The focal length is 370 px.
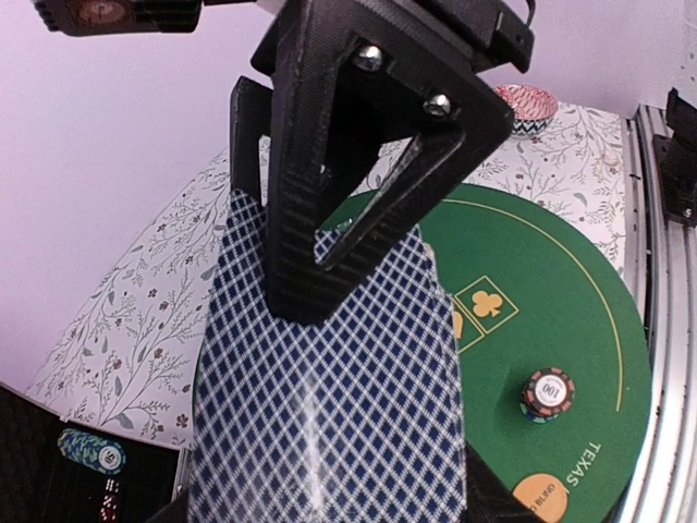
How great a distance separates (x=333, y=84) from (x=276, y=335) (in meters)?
0.055

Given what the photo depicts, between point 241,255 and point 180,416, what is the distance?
0.358 meters

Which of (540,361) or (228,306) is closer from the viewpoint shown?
(228,306)

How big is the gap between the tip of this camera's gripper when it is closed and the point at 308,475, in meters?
0.032

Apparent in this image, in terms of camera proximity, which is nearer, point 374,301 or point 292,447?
point 292,447

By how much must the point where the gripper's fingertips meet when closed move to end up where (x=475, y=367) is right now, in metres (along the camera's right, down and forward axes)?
(0.119, 0.050, 0.225)

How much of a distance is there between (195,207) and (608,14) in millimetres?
797

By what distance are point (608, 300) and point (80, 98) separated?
2.431ft

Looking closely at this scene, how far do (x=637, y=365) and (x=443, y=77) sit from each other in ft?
1.149

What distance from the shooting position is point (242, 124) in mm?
129

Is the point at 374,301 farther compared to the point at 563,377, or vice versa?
the point at 563,377

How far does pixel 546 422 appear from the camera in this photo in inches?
10.52

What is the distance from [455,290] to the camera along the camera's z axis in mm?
377

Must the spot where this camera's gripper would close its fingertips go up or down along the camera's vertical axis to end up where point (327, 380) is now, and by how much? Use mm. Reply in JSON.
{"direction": "up", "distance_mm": 26}

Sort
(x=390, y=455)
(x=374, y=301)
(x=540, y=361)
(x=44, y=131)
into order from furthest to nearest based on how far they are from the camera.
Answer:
1. (x=44, y=131)
2. (x=540, y=361)
3. (x=374, y=301)
4. (x=390, y=455)

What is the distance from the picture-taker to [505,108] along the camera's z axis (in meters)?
0.085

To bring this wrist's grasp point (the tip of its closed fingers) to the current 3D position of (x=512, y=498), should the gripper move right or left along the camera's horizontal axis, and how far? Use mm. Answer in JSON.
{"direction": "right", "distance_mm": 32}

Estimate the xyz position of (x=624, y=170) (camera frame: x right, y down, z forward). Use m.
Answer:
(0.415, -0.129, 0.437)

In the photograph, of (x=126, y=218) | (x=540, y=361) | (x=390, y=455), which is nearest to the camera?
(x=390, y=455)

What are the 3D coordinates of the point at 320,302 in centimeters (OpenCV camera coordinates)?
(-0.6, 1.0, 8.4)

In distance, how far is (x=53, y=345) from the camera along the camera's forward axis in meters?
0.475

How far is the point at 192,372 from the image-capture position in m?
0.392

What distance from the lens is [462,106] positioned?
0.081 metres

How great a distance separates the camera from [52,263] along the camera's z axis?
457 mm

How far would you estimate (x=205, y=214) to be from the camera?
57.3cm

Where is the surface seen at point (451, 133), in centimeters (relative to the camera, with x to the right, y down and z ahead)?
(2.6, -3.1, 8.7)

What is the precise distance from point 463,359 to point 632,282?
0.732 feet
